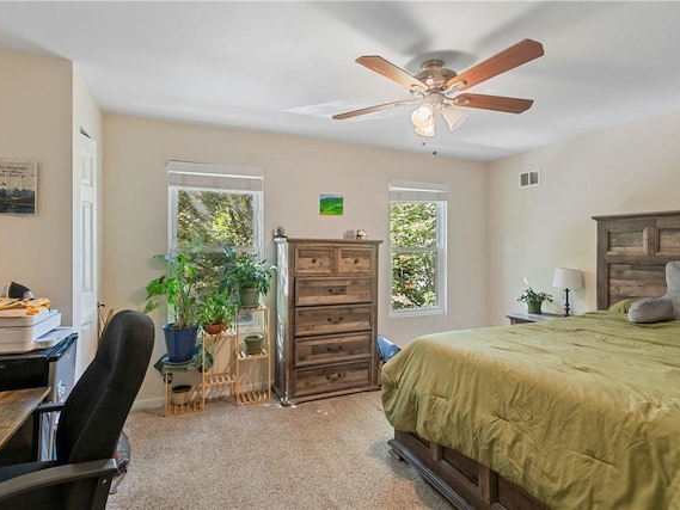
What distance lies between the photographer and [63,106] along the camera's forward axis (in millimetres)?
2251

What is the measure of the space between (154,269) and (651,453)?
3.39 metres

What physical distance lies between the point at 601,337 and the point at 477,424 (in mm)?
1027

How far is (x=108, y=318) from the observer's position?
3.13 meters

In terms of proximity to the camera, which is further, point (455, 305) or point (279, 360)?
point (455, 305)

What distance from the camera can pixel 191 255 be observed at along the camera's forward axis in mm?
3441

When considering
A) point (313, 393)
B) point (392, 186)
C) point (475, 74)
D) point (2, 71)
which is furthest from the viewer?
point (392, 186)

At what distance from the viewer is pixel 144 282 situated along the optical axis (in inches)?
128

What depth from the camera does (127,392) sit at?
3.78 ft

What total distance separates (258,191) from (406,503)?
2.76 metres

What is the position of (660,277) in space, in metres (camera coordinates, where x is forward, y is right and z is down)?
(2.80, 2.49, 0.18)

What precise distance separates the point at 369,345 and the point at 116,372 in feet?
8.74

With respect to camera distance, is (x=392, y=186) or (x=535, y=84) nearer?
(x=535, y=84)

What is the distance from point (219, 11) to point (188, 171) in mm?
1815

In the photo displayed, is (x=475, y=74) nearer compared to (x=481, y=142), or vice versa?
(x=475, y=74)

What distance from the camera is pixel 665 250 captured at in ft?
9.19

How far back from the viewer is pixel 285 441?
103 inches

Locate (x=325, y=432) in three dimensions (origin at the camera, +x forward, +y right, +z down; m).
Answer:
(2.73, -0.10, 1.29)

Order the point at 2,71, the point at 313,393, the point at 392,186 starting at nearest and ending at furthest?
the point at 2,71 → the point at 313,393 → the point at 392,186

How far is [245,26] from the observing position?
1889 millimetres

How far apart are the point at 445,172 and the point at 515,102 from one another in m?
2.48

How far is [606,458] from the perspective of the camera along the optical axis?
3.93 ft

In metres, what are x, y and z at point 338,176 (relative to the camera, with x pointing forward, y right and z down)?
(3.91, -0.01, -0.82)
